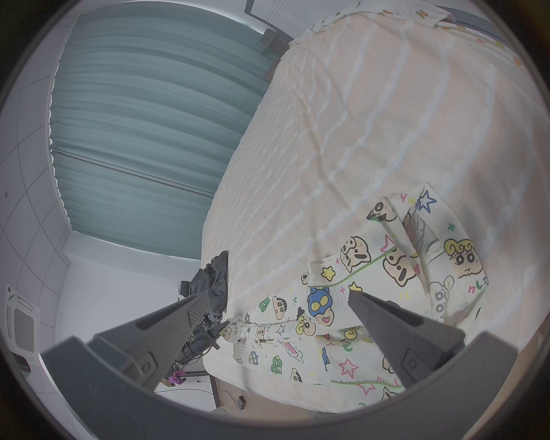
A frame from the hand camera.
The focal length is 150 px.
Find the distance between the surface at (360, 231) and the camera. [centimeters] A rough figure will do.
15 cm

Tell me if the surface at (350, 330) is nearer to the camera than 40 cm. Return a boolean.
true

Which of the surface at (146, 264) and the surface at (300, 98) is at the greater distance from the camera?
the surface at (146, 264)

